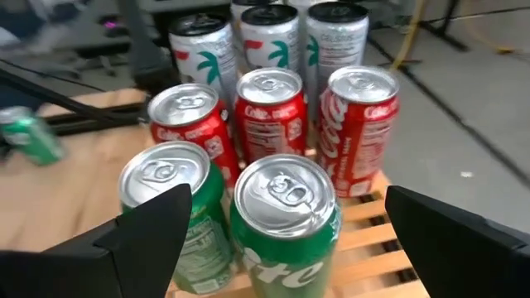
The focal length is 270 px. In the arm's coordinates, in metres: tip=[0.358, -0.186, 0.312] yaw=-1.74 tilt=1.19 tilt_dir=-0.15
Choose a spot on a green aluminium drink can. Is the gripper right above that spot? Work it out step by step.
Green aluminium drink can: at (286, 211)
Going straight down, the gripper lands at: (294, 234)
Offset right in the image: about -0.003 m
Offset up in the image: about 0.011 m
Image right, in the arm's axes = (cos(yaw), sin(yaw)) = (cos(-1.74), sin(-1.74)) = (-0.168, -0.986)
Image up, in the arm's axes = (-sin(yaw), cos(yaw)) = (0.986, -0.168)
Move = offset right * image right + offset up * image up = -0.003 * (-0.168, -0.986) + 0.011 * (0.986, -0.168) = (0.011, 0.001) m
Goal = tip + move = (0.358, -0.186) + (0.011, 0.001) = (0.369, -0.185) m
Distance to move = sqrt(0.011^2 + 0.001^2) = 0.011 m
Lined up (within 0.02 m)? 0.011 < 0.02, so yes
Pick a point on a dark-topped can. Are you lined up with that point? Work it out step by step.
Dark-topped can: at (269, 21)
Going straight down, the gripper lands at: (294, 234)
Offset right in the image: about -0.012 m
Offset up in the image: about 0.187 m
Image right, in the arm's axes = (cos(yaw), sin(yaw)) = (cos(-1.74), sin(-1.74)) = (-0.168, -0.986)
Image up, in the arm's axes = (-sin(yaw), cos(yaw)) = (0.986, -0.168)
Move = offset right * image right + offset up * image up = -0.012 * (-0.168, -0.986) + 0.187 * (0.986, -0.168) = (0.186, -0.020) m
Goal = tip + move = (0.358, -0.186) + (0.186, -0.020) = (0.544, -0.206) m
Distance to move = sqrt(0.186^2 + (-0.020)^2) = 0.187 m
Lined up (within 0.02 m)? 0.187 >= 0.02, so no
